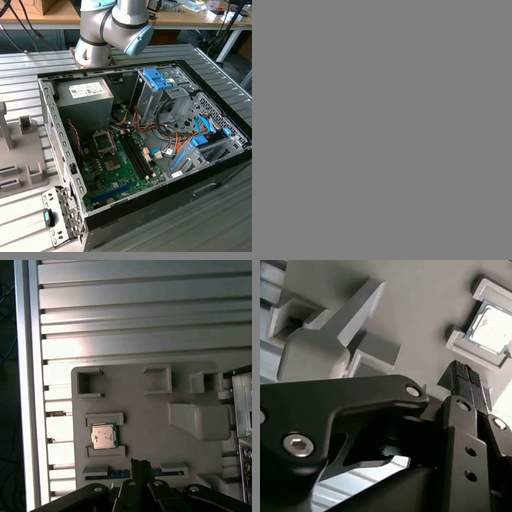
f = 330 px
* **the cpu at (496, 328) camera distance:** 10.7 inches
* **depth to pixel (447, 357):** 12.1 inches
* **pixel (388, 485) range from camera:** 3.1 inches
